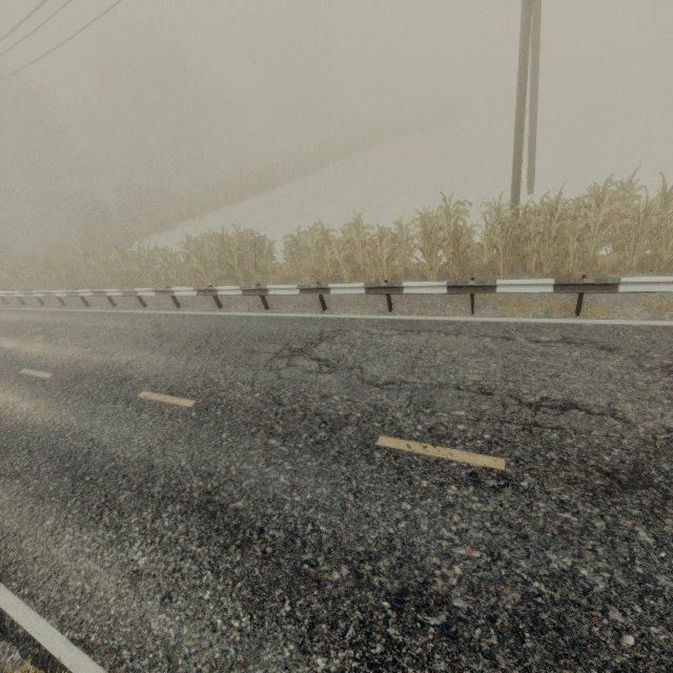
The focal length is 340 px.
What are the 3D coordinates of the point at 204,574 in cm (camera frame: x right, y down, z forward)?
(-167, 302, 427)

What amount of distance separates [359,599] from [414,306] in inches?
253

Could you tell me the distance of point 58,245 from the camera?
23469 mm

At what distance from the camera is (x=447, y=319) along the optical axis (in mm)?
7621

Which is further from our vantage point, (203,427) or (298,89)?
(298,89)

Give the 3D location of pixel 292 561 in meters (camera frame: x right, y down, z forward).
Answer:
(-0.54, 2.76, 4.13)

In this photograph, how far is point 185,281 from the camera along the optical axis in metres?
14.4

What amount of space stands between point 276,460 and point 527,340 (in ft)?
16.6

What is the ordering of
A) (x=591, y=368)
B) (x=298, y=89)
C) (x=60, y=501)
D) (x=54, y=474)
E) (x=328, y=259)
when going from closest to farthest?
(x=591, y=368) < (x=60, y=501) < (x=54, y=474) < (x=328, y=259) < (x=298, y=89)

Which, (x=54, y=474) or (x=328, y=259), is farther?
(x=328, y=259)

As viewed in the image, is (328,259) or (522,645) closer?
(522,645)

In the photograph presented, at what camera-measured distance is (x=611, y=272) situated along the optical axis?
7.64 m

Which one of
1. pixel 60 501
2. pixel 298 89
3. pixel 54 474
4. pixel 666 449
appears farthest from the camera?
pixel 298 89

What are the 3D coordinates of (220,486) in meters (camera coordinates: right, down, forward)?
(-1.81, 2.34, 5.25)

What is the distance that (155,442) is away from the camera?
641cm

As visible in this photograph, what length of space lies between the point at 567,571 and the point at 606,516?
2.63ft

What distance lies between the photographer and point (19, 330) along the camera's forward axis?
13805 mm

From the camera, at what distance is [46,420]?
791 centimetres

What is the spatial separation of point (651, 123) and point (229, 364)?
93.6 ft

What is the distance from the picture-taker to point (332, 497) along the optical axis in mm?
4648

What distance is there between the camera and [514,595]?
3.36m
